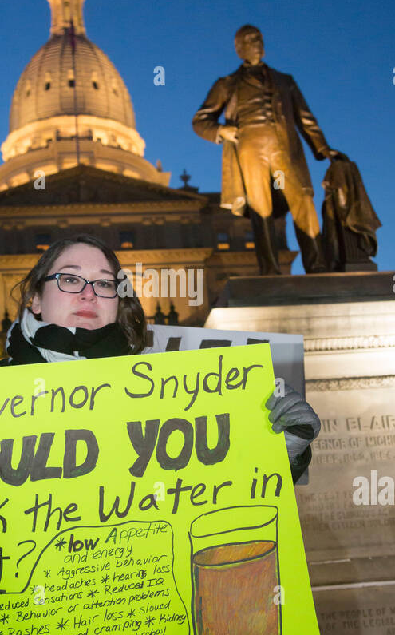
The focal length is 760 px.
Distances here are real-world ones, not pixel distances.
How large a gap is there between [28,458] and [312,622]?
1.19 m

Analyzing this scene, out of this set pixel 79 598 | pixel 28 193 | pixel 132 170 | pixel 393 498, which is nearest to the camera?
pixel 79 598

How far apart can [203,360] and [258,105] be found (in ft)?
18.3

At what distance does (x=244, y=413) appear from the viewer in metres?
2.96

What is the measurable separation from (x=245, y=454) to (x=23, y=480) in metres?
0.84

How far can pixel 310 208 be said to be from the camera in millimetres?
7988

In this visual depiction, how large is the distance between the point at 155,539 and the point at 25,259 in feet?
178

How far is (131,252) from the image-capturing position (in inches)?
2184

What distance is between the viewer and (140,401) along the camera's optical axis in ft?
9.51

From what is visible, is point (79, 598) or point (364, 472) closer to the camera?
point (79, 598)

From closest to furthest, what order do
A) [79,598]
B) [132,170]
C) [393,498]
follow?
1. [79,598]
2. [393,498]
3. [132,170]

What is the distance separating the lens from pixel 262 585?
9.18 feet

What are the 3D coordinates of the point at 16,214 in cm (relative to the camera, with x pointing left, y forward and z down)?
(1362, 5667, -774)

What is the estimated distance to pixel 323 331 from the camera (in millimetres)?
6883

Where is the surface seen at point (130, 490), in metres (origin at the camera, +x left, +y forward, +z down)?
(0.25, 2.81, 0.64)

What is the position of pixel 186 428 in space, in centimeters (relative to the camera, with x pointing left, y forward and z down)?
(4, 292, 43)

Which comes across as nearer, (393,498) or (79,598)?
(79,598)

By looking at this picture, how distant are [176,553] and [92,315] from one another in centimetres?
94

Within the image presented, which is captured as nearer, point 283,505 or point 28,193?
point 283,505

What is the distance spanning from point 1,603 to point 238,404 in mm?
1123

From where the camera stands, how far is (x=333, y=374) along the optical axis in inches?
268

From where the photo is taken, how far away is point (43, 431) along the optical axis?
280cm

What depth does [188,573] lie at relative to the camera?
2768 mm
